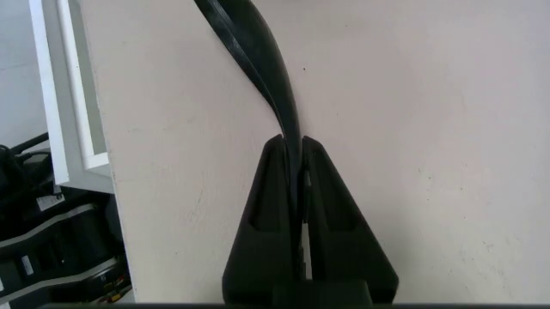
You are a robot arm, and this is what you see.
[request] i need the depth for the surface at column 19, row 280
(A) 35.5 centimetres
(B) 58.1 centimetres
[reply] B
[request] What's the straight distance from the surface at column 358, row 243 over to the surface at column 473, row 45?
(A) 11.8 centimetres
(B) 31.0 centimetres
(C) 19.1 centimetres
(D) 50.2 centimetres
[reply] A
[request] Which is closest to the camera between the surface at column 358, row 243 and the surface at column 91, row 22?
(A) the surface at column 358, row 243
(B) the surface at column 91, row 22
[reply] A
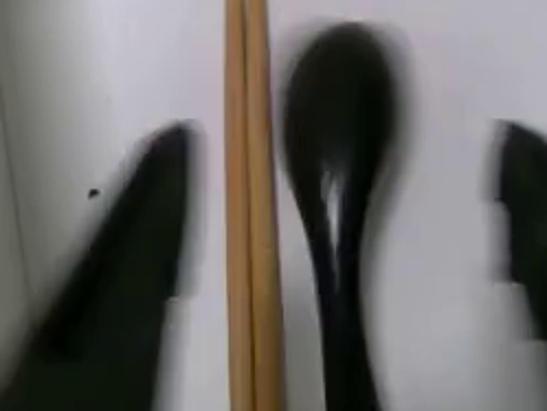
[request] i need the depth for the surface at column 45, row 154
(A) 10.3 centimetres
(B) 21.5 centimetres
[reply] B
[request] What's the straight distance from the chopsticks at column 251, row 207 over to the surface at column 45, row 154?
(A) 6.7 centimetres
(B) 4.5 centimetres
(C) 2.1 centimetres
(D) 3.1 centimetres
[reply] A
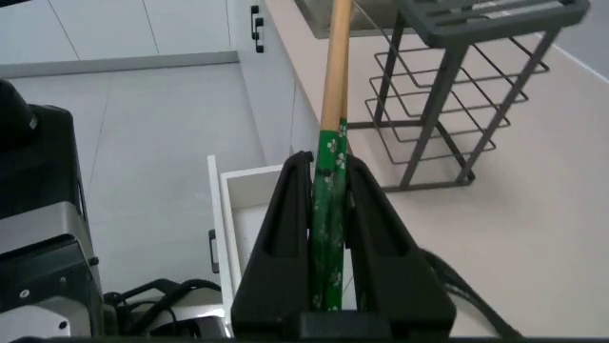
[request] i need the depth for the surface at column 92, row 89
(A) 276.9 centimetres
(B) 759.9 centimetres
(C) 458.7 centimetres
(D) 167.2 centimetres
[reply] D
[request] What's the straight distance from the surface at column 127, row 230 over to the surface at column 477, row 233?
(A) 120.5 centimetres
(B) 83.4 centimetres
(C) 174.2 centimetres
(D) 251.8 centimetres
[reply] A
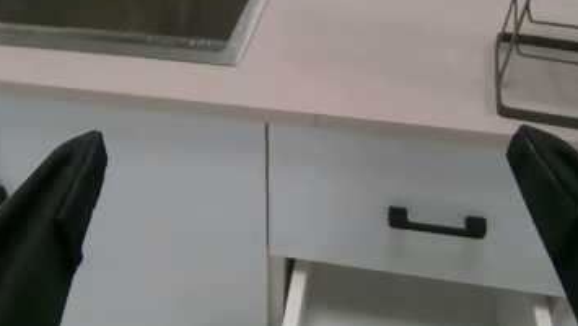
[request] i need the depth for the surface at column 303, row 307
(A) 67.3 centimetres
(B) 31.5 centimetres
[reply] A
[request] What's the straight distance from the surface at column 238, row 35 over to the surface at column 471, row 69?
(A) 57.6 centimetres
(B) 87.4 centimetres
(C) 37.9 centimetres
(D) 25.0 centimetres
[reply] D
